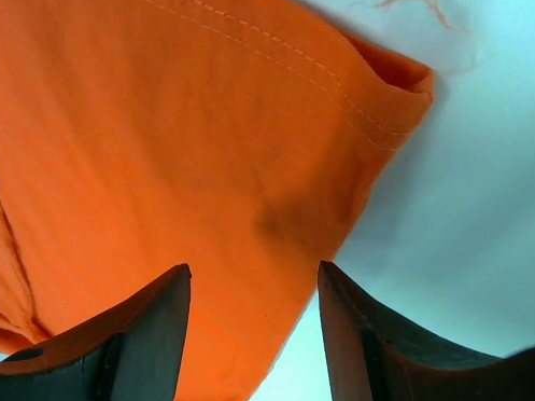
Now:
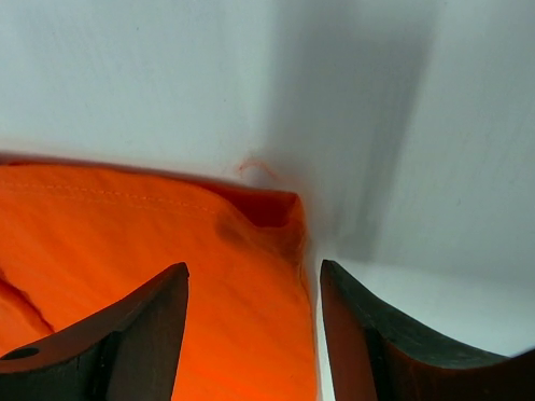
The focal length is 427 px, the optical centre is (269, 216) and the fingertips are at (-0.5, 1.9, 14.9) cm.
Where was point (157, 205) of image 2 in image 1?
[233, 30]
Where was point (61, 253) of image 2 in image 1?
[58, 74]
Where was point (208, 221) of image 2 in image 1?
[290, 73]
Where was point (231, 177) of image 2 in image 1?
[365, 14]
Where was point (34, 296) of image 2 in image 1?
out of view
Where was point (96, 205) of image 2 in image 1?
[145, 8]
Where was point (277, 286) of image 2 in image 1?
[329, 193]
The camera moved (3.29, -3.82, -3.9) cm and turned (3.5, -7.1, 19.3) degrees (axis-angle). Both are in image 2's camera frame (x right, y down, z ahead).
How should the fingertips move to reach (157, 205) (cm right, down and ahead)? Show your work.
Same point in image 1: (233, 30)
Lens distortion: small
Corrected for the turn = (233, 30) rotated by (-3.5, 7.1, -19.3) degrees = (232, 74)
Parallax in y = 74 - 205 = -131 px
Pixels from centre = 74 - 216 = -142 px
Depth = (focal length × move down - pixels from centre × move ahead) / parallax = (427 × (-3.82) - (-142) × (-3.9)) / (-131) = (-1631.14 - 553.8) / (-131) = -2184.94 / (-131) = 16.7 cm
Right of the camera = (x - centre x) × depth / focal length = (157 - 269) × 16.7 / 427 = -4.4 cm
Down from the camera = (y - centre y) × depth / focal length = (205 - 216) × 16.7 / 427 = -0.4 cm
Offset = (right, down, depth) - fingertips = (-4.4, -0.4, 16.7) - (-0.5, 1.9, 14.9) = (-3.9, -2.3, 1.8) cm
Between the fingers? no
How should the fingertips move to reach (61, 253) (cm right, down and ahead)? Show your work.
Same point in image 1: (58, 74)
Lens distortion: small
Corrected for the turn = (58, 74) rotated by (-3.5, 7.1, -19.3) degrees = (94, 172)
Parallax in y = 172 - 253 = -81 px
Pixels from centre = 172 - 216 = -44 px
Depth = (focal length × move down - pixels from centre × move ahead) / parallax = (427 × (-3.82) - (-44) × (-3.9)) / (-81) = (-1631.14 - 171.6) / (-81) = -1802.74 / (-81) = 22.3 cm
Right of the camera = (x - centre x) × depth / focal length = (61 - 269) × 22.3 / 427 = -10.9 cm
Down from the camera = (y - centre y) × depth / focal length = (253 - 216) × 22.3 / 427 = 1.9 cm
Offset = (right, down, depth) - fingertips = (-10.9, 1.9, 22.3) - (-0.5, 1.9, 14.9) = (-10.4, 0.0, 7.4) cm
Between the fingers? no
